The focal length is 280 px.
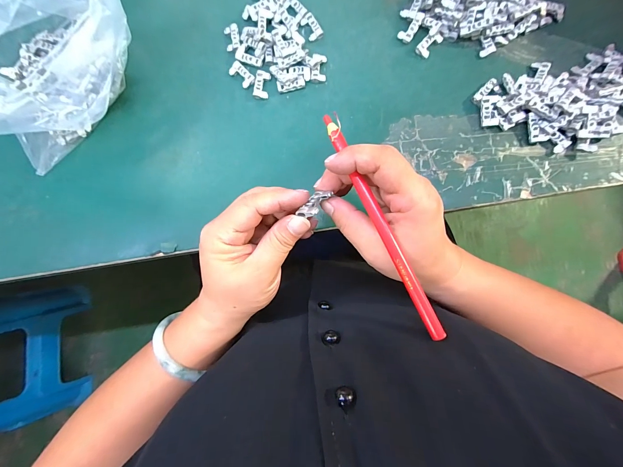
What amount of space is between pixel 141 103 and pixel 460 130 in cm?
35.4

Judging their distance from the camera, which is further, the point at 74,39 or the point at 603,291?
the point at 603,291

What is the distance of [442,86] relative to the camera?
297 millimetres

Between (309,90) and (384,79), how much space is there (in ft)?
0.270

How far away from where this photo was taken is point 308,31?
31.3 centimetres

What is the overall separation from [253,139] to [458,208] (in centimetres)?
22.8

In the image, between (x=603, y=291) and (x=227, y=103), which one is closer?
(x=227, y=103)

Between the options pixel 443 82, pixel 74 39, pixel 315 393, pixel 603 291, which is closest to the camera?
pixel 315 393

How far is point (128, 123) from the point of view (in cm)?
31.4

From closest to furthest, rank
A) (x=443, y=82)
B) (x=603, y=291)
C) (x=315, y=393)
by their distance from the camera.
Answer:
(x=315, y=393) → (x=443, y=82) → (x=603, y=291)

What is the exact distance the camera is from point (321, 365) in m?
0.166

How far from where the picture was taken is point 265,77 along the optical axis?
0.307 m

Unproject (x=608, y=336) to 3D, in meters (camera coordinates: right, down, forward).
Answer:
(0.237, 0.082, 0.220)

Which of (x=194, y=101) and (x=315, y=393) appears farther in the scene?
(x=194, y=101)

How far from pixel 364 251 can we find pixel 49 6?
37.9 centimetres

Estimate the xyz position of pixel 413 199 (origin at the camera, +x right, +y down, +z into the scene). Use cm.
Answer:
(6.3, -2.1, 17.1)

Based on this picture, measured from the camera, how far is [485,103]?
0.283 metres

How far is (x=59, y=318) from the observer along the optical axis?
0.907 metres

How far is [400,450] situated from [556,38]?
41.7cm

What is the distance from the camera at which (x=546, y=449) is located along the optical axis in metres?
0.124

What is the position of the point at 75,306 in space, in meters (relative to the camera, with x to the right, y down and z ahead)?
(-0.822, 0.253, 0.963)

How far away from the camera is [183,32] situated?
322 mm

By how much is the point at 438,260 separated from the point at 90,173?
0.362 meters
